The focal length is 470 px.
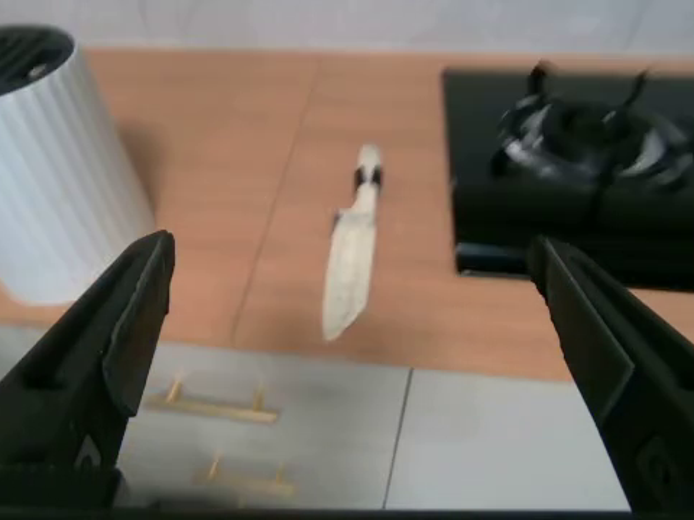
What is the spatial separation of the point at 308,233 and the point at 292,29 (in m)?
0.485

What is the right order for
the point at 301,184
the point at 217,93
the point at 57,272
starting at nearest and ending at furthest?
the point at 57,272
the point at 301,184
the point at 217,93

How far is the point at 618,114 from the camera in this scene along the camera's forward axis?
585 millimetres

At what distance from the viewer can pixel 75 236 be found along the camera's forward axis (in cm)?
39.7

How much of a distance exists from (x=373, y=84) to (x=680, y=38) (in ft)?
1.667

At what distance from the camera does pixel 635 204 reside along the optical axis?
0.513 meters

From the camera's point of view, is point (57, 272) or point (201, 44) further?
point (201, 44)

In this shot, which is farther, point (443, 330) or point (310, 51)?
point (310, 51)

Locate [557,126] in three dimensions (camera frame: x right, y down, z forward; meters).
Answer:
(0.250, -0.160, 0.579)

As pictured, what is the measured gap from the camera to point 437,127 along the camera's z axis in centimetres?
60.5

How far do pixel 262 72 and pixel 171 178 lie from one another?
0.838ft

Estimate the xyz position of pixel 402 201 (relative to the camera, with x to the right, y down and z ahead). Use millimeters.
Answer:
(59, -63, 517)

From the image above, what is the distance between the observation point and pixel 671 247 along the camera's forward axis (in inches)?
18.72

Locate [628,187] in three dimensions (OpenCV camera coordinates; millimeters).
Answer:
(304, -79, 529)

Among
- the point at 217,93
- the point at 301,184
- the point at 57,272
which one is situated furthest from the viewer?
the point at 217,93

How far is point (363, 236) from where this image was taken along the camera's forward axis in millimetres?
468

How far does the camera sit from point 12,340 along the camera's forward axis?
1.622 feet

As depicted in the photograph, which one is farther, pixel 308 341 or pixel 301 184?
pixel 301 184

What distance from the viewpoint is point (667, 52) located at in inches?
30.84

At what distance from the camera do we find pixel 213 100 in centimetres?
65.4

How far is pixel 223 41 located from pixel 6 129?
1.897 ft

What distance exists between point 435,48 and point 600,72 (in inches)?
9.99

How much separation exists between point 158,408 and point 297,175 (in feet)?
1.126
